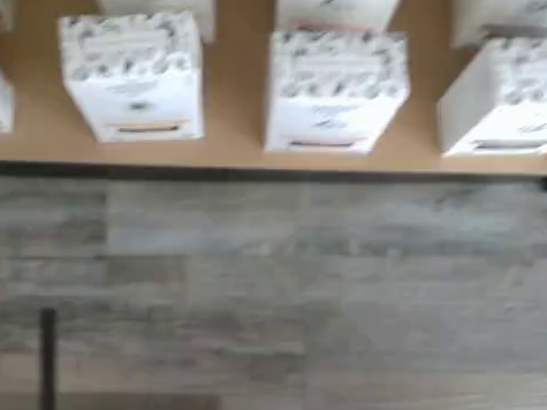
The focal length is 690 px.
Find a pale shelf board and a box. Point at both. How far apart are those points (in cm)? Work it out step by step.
Pale shelf board: at (52, 134), depth ≈ 81.6 cm
Box: at (131, 68), depth ≈ 63.4 cm
Offset across the image ≈ 11.9 cm
Depth offset = 81.6 - 63.4 = 18.2 cm
Straight-line distance = √(offset across the image² + depth offset²) = √(11.9² + 18.2²) = 21.7 cm
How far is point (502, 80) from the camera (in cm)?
63.1
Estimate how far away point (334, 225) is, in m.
0.868
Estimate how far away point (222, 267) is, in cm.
86.3
